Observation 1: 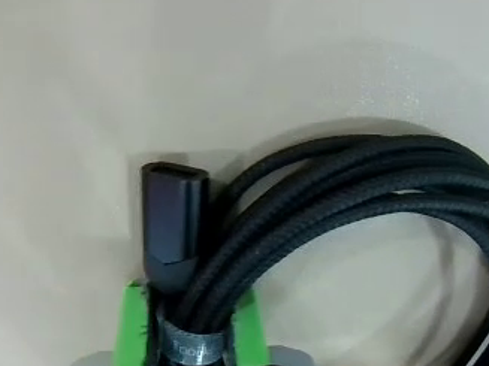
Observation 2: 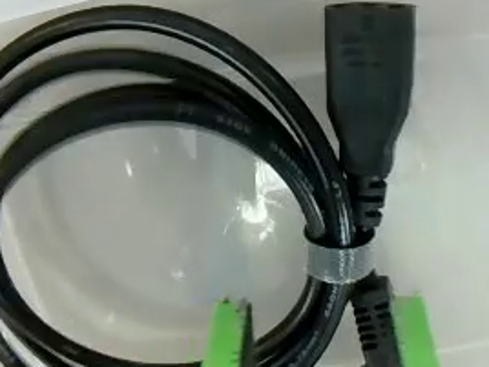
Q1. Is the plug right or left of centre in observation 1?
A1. Left.

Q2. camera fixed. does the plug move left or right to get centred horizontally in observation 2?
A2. Left.

